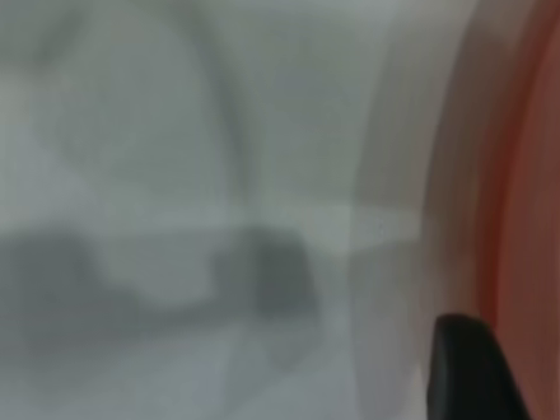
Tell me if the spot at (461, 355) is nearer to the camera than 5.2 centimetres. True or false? false
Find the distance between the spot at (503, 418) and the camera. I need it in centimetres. 9.5 centimetres
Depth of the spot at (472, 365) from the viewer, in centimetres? 10.7 centimetres
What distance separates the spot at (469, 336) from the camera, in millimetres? 116 millimetres
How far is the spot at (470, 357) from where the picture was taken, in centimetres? 10.9 centimetres
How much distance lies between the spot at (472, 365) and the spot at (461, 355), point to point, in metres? 0.003 metres
